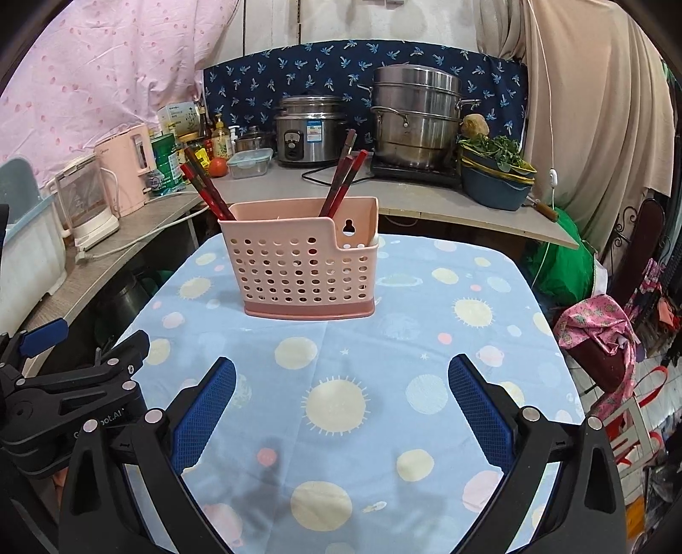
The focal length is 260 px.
Next, the distance between the rice cooker at pixel column 309, row 132 and the counter at pixel column 489, row 341. (Unit: millimetres)
780 mm.
Give me the depth of the stacked steel steamer pot at pixel column 415, row 121. (Unit: millimetres)
604 mm.
Distance from camera to the counter at pixel column 489, row 341: does it exceed 160 mm?
Yes.
How much farther into the scene does point column 371, row 150 lie than point column 174, row 283 in millimetres?
659 mm.
Which one is closer up, the rice cooker at pixel column 309, row 132 or point column 545, row 356?
Point column 545, row 356.
Work out how far point column 170, row 297 is from the camera's viewpoint. (Unit: millimetres)
389 mm.
Compute the norm of the vector from point column 170, row 297 to the stacked steel steamer pot at pixel column 415, row 121. (Unit: millimetres)
720 mm.
